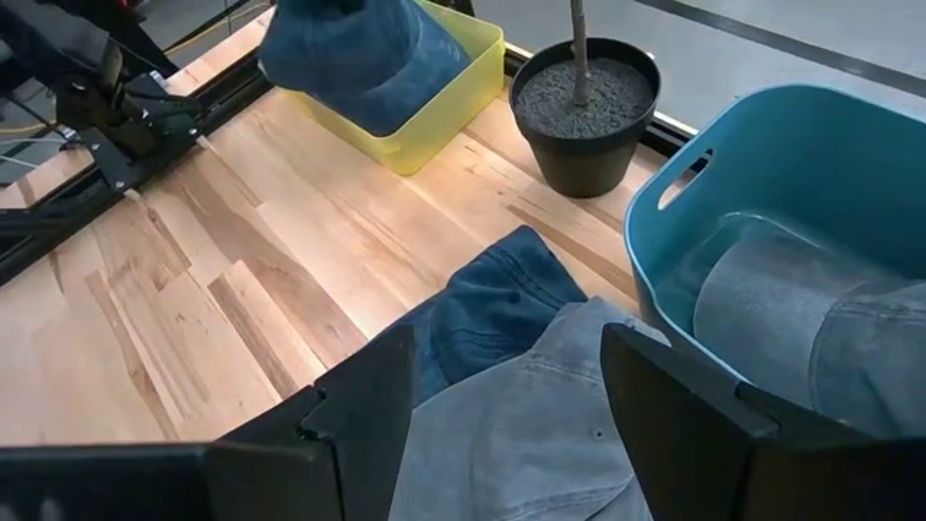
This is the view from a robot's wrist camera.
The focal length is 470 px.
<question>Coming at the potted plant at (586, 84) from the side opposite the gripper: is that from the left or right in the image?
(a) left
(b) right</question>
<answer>b</answer>
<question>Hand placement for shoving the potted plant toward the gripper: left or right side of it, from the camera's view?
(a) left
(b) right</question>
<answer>b</answer>
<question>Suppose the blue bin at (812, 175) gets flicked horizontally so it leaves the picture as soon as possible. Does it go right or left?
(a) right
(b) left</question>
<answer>a</answer>
